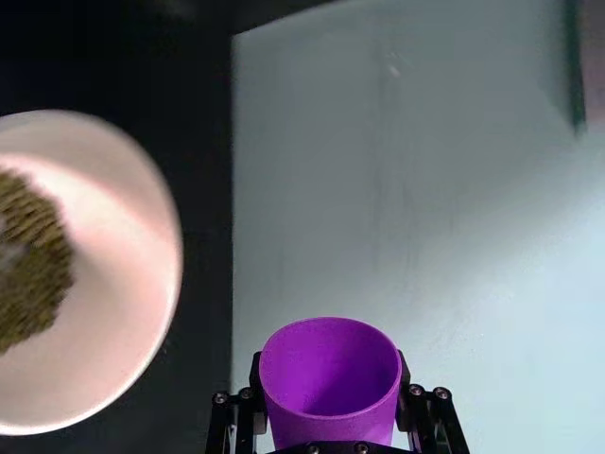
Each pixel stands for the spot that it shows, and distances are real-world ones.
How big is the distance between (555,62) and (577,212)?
258 millimetres

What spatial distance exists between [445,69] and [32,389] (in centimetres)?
73.7

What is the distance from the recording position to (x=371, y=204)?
2.306 feet

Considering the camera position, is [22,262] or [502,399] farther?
[502,399]

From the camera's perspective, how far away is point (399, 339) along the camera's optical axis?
67.5cm

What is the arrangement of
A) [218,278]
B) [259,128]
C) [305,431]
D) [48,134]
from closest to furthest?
1. [305,431]
2. [48,134]
3. [218,278]
4. [259,128]

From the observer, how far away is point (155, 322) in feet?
0.71

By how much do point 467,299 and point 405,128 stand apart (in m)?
0.33

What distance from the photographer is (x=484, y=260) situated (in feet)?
2.11

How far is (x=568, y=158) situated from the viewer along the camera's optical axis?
0.62 metres

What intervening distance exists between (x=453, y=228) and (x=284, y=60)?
479 mm

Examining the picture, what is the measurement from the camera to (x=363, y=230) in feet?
2.31

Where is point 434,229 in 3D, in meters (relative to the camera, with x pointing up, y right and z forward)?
(-0.003, 0.238, 0.669)

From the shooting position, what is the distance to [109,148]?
178 millimetres

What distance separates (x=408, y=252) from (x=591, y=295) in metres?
0.29

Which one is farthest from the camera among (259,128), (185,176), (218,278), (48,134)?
(259,128)

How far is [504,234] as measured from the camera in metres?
0.64

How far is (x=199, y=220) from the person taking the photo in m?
0.39

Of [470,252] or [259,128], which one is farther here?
[259,128]

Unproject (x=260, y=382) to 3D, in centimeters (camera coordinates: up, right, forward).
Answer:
(-5.8, -1.6, 14.0)

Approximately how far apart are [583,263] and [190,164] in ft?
2.06

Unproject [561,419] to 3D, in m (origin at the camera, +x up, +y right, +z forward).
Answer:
(-0.311, 0.419, 0.597)
